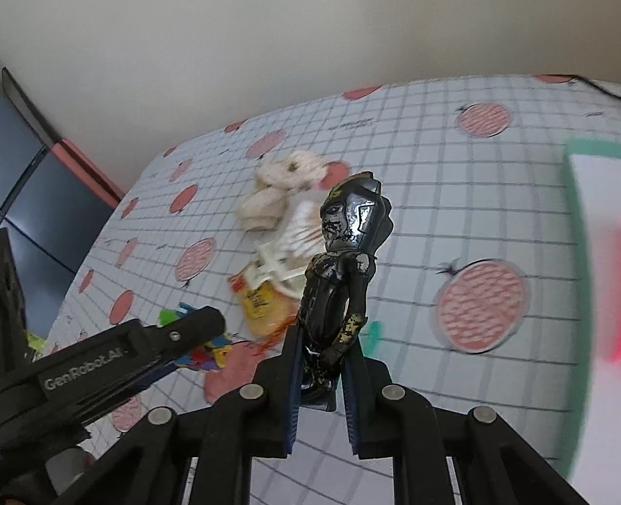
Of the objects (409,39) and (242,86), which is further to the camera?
(242,86)

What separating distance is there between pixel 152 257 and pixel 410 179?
1.277 ft

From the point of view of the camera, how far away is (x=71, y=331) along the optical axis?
488 millimetres

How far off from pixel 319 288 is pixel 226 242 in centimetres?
25.5

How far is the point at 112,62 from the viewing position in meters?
0.618

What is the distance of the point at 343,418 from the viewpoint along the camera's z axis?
0.574 feet

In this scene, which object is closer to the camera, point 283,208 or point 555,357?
point 555,357

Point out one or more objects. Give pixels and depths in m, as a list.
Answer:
- green plastic propeller toy [374,333]: 0.193 m

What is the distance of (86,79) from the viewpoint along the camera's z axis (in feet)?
2.344

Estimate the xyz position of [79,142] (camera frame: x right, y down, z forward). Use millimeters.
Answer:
(-1209, -572, 1147)

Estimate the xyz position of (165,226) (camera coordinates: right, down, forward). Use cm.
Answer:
(-24.7, -4.5, 47.0)

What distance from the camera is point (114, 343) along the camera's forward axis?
0.082 metres

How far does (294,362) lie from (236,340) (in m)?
0.175

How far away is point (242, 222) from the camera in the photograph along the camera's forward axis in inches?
12.24

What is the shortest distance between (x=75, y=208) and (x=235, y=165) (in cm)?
136.5

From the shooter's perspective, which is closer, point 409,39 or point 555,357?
point 555,357

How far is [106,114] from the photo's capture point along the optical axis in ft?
2.822

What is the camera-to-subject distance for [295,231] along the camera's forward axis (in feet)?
0.747
